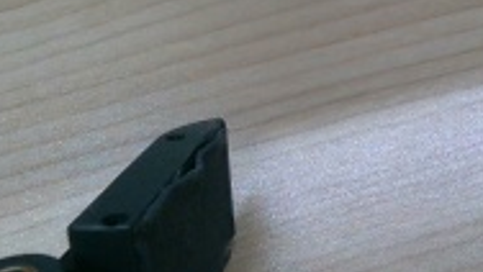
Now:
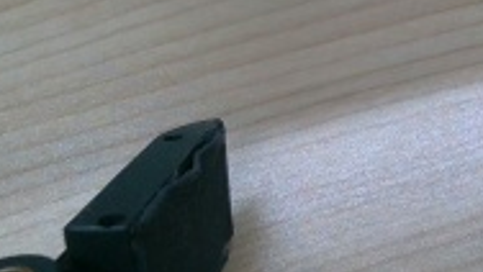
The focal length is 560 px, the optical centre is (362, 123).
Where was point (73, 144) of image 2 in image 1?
[86, 141]
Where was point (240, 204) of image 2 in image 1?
[252, 202]
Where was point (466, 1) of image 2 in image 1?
[478, 2]
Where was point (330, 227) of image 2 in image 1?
[342, 226]
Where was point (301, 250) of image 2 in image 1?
[314, 248]
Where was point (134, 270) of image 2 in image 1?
on the gripper
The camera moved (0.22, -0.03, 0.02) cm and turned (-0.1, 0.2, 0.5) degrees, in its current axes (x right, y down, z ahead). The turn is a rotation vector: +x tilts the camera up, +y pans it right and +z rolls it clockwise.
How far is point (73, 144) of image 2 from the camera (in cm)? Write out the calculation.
Match in image 1: (86, 141)
Lens distortion: small
Corrected for the turn = (86, 141) rotated by (0.1, -0.2, -0.5) degrees = (84, 142)
Shift in x = 84 - 73 = 11 px
Pixels from centre = 84 - 362 = -278 px
Depth = (focal length × move right - pixels from centre × move ahead) / shift = (560 × 0.22 - (-278) × 0.02) / 11 = (123.2 - (-5.56)) / 11 = 128.76 / 11 = 11.7 cm
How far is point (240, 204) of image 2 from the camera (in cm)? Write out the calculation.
Match in image 1: (252, 202)
Lens distortion: small
Corrected for the turn = (252, 202) rotated by (0.1, -0.2, -0.5) degrees = (251, 202)
Shift in x = 251 - 240 = 11 px
Pixels from centre = 251 - 362 = -111 px
Depth = (focal length × move right - pixels from centre × move ahead) / shift = (560 × 0.22 - (-111) × 0.02) / 11 = (123.2 - (-2.22)) / 11 = 125.42 / 11 = 11.4 cm
